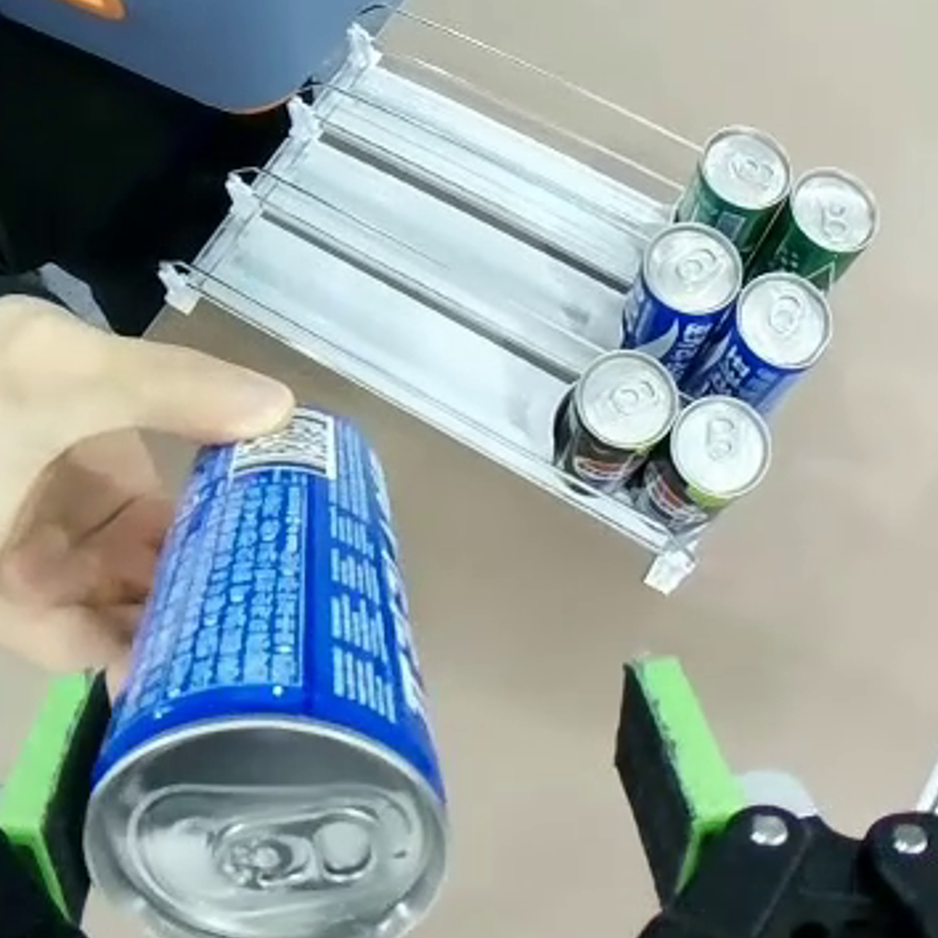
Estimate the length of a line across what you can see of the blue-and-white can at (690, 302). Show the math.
Actual size ~ 4.8 cm
Edge pixels: (640, 274), (721, 319)
Size in pixels = sqrt((721 - 640)**2 + (319 - 274)**2) = 93 px
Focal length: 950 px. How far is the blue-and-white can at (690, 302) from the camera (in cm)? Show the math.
Depth = focal length * actual size / size in pixels = 950 * 4.8 / 93 = 49.0 cm
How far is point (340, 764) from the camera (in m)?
0.109
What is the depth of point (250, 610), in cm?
13.1
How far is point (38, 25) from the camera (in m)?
0.386
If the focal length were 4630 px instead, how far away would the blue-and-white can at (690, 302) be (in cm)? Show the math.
Depth = focal length * actual size / size in pixels = 4630 * 4.8 / 93 = 239.0 cm
